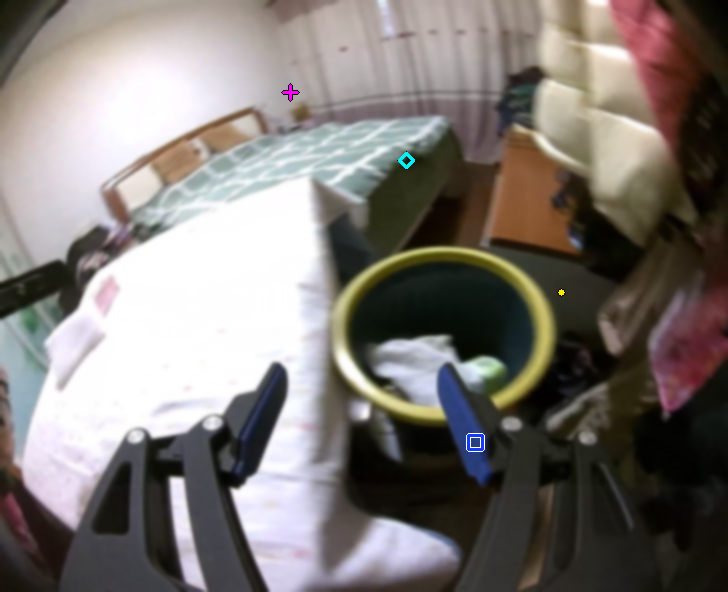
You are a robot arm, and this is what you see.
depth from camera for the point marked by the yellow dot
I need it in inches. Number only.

21.0

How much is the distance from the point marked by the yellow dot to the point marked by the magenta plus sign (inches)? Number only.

148.4

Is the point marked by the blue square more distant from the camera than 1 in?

Yes

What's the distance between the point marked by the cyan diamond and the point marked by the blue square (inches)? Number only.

50.6

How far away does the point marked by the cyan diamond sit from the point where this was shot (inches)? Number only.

45.5

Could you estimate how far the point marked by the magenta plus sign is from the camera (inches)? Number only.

111.1

